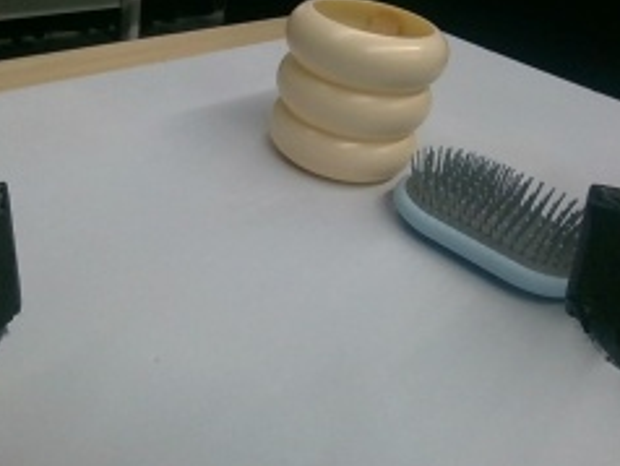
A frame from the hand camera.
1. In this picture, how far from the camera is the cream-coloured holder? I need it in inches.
It's about 12.7 in away.
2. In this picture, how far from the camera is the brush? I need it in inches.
It's about 12.7 in away.
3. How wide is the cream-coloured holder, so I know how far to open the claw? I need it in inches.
Approximately 3.7 in.
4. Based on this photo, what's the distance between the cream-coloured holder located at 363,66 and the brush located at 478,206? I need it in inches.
About 4.1 in, straight-line.
